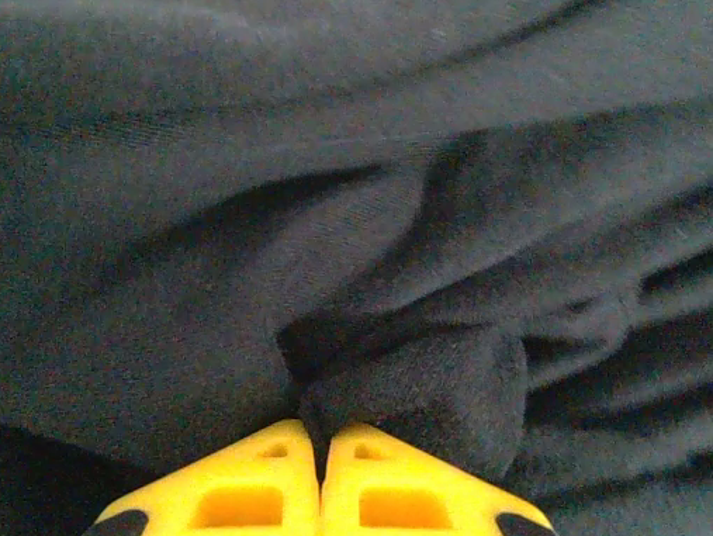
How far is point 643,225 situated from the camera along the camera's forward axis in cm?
9.5

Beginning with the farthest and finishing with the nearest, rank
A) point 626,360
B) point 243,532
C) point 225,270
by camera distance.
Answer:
point 626,360
point 225,270
point 243,532

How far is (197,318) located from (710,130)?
88mm

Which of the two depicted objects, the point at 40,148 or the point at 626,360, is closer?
the point at 40,148

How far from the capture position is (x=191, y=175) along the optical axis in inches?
3.02

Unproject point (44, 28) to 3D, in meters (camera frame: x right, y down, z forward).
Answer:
(-0.042, -0.032, 0.070)

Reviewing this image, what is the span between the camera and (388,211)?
0.087 meters

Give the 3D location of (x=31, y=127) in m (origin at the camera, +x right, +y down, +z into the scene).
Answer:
(-0.046, -0.020, 0.074)

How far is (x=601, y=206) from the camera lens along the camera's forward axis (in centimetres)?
9.0

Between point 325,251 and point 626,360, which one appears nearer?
point 325,251

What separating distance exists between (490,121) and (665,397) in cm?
6.1

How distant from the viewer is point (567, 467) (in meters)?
0.101

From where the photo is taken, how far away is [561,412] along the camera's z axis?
10.3 cm

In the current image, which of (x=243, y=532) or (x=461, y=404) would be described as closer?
(x=243, y=532)

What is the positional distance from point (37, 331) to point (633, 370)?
10.3cm

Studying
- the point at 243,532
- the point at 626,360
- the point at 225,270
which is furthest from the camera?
the point at 626,360

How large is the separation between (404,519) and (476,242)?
0.133 ft

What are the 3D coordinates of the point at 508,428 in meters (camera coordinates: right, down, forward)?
(0.024, 0.025, 0.090)

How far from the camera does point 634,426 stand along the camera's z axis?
10.4 cm

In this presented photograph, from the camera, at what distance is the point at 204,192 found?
78 mm

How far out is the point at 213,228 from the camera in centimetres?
8.3
